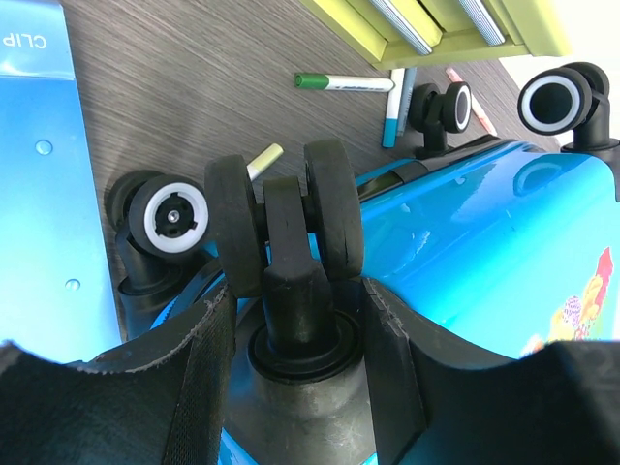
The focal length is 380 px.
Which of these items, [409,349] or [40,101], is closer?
[409,349]

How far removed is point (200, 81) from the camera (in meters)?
0.281

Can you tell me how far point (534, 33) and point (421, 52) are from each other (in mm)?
95

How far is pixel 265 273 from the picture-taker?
11.7 centimetres

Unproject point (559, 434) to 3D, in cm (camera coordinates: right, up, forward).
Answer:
(2.5, -2.0, 3.7)

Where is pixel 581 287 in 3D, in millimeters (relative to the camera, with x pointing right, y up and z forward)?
(200, -39, 278)

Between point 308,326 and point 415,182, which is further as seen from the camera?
point 415,182

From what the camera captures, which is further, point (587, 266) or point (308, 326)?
point (587, 266)

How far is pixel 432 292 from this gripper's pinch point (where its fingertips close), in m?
0.062

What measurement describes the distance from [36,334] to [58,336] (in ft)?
0.041

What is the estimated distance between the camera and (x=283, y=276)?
114 millimetres

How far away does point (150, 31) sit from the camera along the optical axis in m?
0.252

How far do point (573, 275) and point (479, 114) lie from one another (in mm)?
320

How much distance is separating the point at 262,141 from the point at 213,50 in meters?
0.079

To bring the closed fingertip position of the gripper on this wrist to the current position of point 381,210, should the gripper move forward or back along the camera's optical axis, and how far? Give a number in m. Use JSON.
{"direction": "forward", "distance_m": 0.079}

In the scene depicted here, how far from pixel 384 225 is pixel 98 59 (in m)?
0.207

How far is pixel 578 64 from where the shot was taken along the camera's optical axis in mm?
308

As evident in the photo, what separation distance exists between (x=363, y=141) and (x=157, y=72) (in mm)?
213

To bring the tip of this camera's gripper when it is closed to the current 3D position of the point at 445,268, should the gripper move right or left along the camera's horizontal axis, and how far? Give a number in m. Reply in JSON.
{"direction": "right", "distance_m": 0.067}

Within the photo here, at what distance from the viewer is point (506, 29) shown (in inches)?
10.28

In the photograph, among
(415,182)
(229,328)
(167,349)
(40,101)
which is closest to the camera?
(167,349)

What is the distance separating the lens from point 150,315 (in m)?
0.249

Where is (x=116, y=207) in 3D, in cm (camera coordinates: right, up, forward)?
(-12.9, 1.8, 25.2)

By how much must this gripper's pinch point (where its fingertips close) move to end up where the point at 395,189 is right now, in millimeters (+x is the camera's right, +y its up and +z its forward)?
(61, 49, 109)

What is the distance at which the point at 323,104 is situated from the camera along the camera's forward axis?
35.4 cm

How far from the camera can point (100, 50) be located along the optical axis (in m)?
0.238

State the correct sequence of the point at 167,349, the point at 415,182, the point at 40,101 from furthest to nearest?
the point at 415,182 → the point at 40,101 → the point at 167,349
